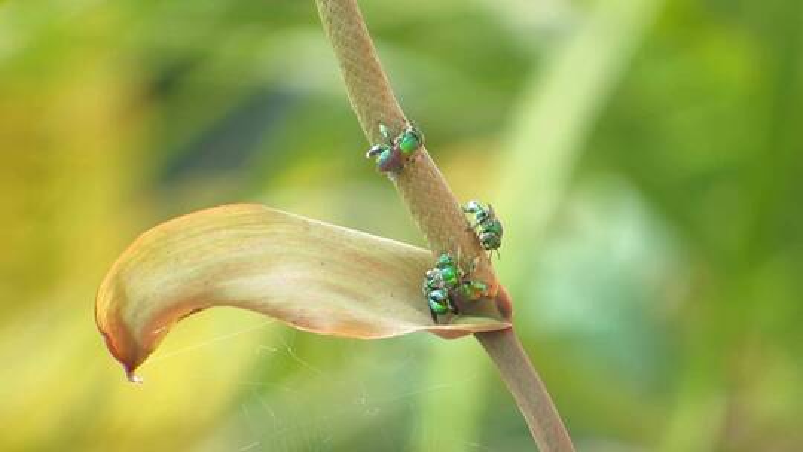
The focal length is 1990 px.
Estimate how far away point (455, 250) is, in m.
0.375
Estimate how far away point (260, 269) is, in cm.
38.8
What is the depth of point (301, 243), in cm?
39.2
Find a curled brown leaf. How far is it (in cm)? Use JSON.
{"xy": [271, 281], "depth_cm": 38.7}
